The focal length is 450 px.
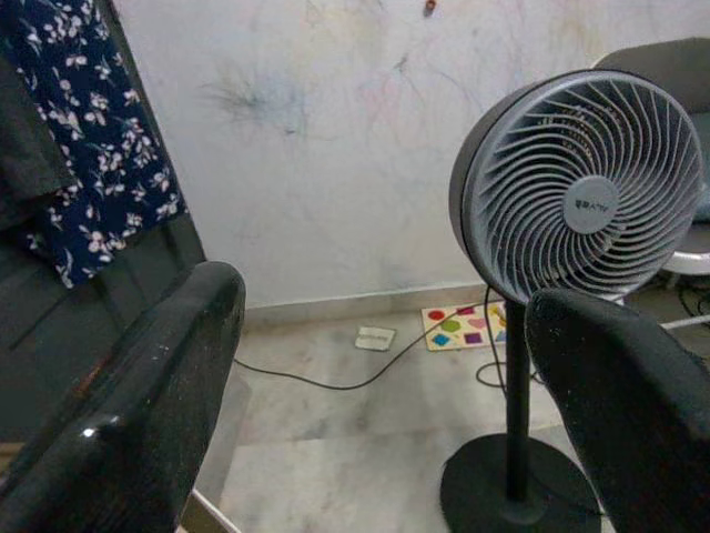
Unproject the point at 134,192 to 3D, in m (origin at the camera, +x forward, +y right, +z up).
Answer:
(0.961, -0.475, 0.155)

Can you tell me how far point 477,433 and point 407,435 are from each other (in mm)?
154

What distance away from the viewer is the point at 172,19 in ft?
3.480

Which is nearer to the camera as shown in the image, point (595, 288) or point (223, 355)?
point (223, 355)

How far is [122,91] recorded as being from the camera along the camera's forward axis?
0.909m

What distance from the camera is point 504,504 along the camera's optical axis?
834 mm

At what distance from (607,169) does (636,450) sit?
0.486m

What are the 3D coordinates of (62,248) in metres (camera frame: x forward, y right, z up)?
(0.756, -0.495, 0.029)

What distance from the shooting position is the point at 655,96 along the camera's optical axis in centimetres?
45.6

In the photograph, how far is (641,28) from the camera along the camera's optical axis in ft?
3.501

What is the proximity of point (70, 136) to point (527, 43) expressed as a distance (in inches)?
39.98

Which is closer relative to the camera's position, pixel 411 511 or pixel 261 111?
pixel 411 511

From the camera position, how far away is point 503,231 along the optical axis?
489 mm

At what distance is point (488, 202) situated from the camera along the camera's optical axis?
1.557 ft

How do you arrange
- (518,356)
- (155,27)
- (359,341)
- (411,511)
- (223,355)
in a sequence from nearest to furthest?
(223,355), (518,356), (411,511), (155,27), (359,341)

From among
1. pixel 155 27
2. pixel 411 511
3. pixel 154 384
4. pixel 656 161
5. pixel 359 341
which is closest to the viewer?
pixel 154 384

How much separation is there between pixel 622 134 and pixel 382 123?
77.3 centimetres

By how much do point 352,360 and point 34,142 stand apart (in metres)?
0.876

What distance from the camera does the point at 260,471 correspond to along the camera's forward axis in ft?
3.271

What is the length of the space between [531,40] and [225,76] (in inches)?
29.69

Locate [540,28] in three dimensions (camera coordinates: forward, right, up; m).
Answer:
(1.070, 0.439, 0.566)

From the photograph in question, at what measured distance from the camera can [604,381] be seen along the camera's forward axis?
0.074 meters

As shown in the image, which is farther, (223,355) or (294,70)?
(294,70)
